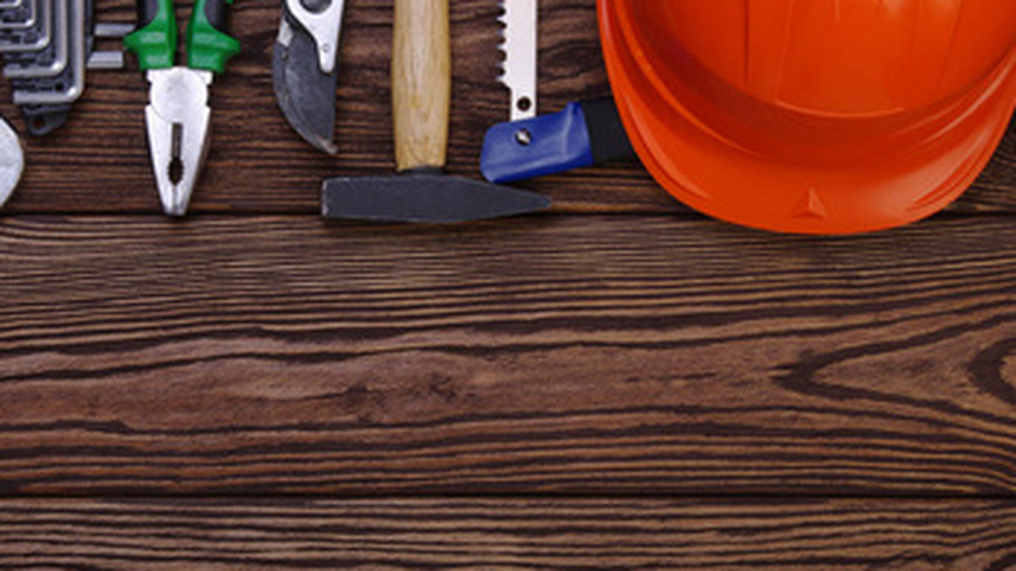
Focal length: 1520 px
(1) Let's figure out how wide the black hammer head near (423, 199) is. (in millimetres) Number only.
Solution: 23
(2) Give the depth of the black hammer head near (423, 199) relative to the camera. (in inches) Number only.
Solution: 25.9
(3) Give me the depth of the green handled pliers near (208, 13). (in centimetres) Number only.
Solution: 66.7
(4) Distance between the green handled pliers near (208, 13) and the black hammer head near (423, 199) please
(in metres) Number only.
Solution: 0.125
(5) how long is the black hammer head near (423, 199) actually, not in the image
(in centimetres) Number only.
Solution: 9.7
